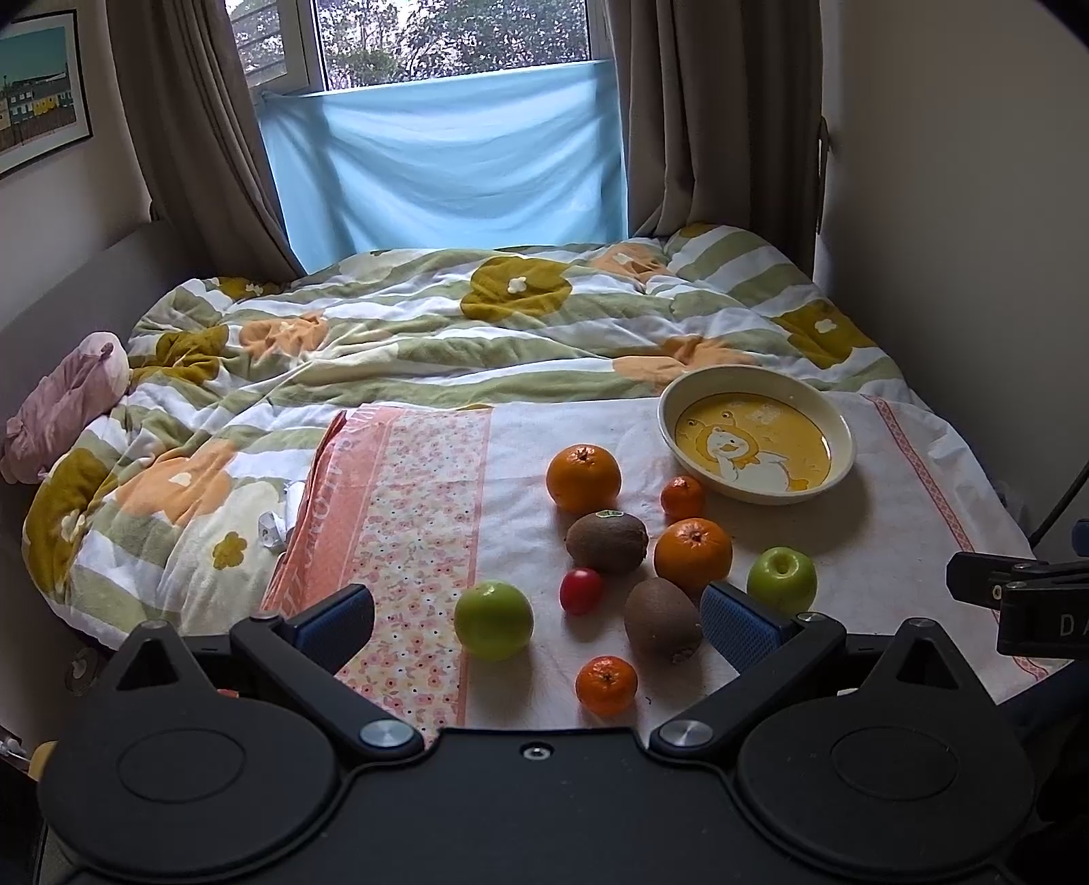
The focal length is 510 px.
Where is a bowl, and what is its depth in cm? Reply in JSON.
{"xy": [697, 385], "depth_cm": 52.1}
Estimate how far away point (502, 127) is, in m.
1.329
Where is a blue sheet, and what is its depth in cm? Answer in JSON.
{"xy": [504, 158], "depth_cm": 139.7}
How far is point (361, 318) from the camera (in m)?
1.105
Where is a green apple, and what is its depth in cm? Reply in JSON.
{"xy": [493, 616], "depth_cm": 32.2}
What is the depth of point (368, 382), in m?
0.966
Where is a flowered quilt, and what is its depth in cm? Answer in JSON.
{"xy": [141, 523], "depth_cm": 66.4}
